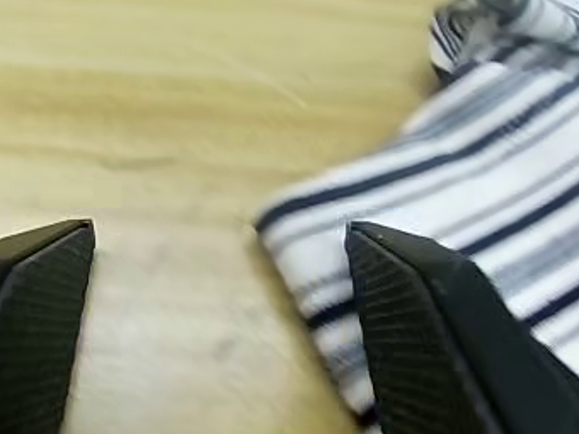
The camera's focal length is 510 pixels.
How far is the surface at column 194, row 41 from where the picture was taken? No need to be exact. The surface at column 194, row 41 sits about 13 centimeters away.
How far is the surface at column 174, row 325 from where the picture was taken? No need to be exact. The surface at column 174, row 325 sits about 10 centimeters away.
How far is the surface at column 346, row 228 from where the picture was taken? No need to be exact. The surface at column 346, row 228 sits about 10 centimeters away.
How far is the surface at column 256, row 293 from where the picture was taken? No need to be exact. The surface at column 256, row 293 sits about 11 centimeters away.
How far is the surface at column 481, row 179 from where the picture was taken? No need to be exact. The surface at column 481, row 179 sits about 12 centimeters away.
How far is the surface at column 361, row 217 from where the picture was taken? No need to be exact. The surface at column 361, row 217 sits about 11 centimeters away.
